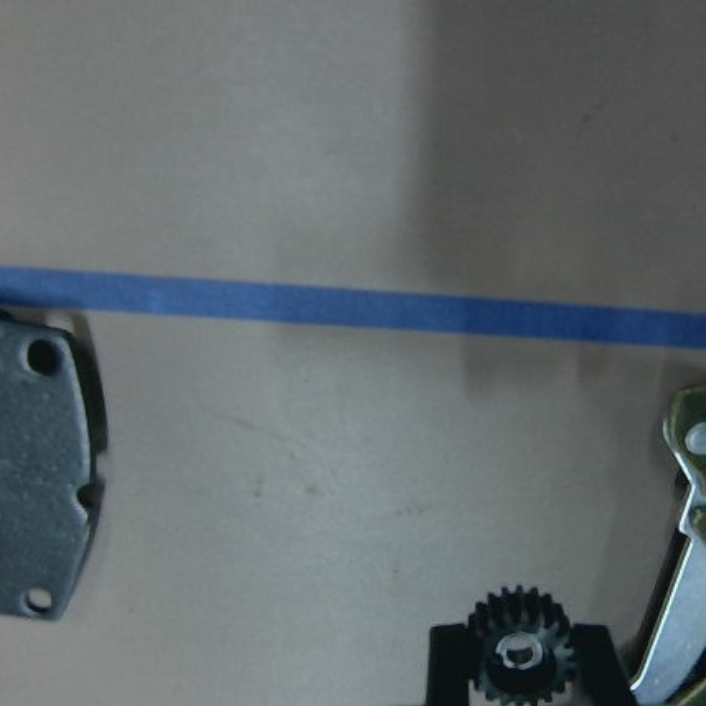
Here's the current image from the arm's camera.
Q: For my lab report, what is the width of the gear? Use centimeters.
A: 1.7 cm.
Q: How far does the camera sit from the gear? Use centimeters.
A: 14.8 cm.
